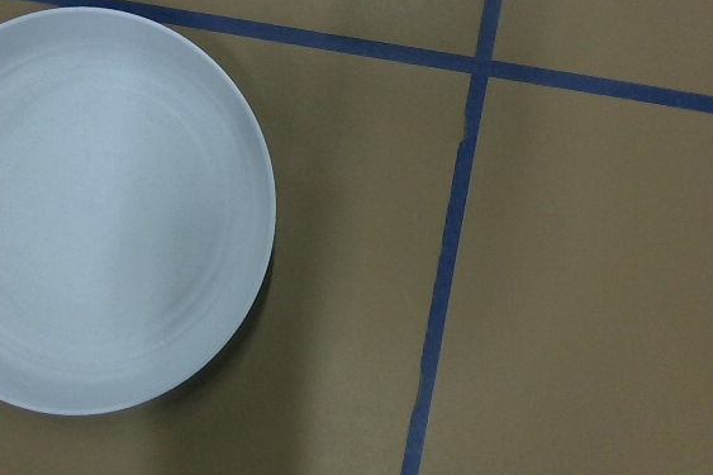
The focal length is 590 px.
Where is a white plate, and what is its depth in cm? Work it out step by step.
Position in the image: (93, 184)
Opposite edges: (91, 8), (91, 412)
Size in the image = 412 - 8 = 404 px
Real size ≈ 22.7 cm
Distance = focal length · real size / size in the image = 590 · 22.7 / 404 = 33.2 cm
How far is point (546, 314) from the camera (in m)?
0.341
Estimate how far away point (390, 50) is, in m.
0.350
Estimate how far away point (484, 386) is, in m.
0.341
